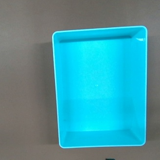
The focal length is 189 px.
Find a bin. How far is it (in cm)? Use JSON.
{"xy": [100, 87], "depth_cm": 61.1}
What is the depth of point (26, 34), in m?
0.60
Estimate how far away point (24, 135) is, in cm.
65.2
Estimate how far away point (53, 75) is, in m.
0.61
